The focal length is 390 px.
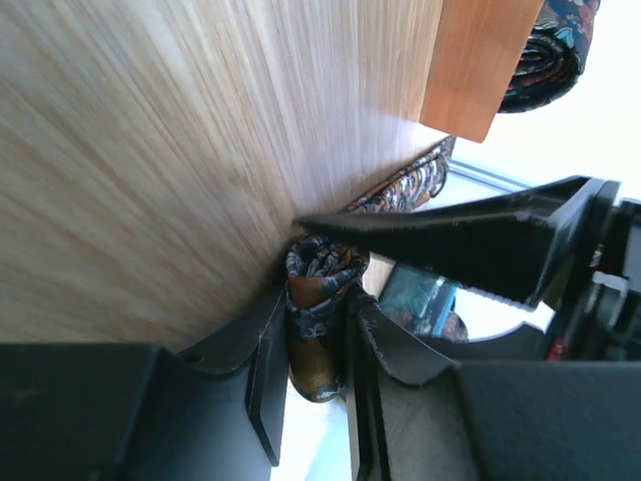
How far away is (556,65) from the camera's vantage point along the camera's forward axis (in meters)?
0.231

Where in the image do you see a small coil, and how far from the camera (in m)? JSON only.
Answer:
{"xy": [324, 263], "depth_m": 0.136}

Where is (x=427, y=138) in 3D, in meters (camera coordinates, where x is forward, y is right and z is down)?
(0.365, 0.098, -0.094)

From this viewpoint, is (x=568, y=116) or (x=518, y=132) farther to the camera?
(x=518, y=132)

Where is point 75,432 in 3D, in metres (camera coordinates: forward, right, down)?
(0.030, -0.019, 0.015)

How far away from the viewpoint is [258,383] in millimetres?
69

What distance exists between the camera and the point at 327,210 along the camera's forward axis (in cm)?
17.0

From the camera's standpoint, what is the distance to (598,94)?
0.557 metres

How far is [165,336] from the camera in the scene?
91mm

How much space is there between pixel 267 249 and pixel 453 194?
0.748 m

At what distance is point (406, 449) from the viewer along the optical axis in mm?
53

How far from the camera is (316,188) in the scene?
0.146 meters

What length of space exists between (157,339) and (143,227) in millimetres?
31

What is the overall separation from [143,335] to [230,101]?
2.05 inches

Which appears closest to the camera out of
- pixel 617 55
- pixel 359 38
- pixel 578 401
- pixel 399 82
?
pixel 578 401

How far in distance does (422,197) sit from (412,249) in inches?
10.70

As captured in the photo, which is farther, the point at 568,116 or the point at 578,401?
the point at 568,116

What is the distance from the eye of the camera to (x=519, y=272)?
0.320ft
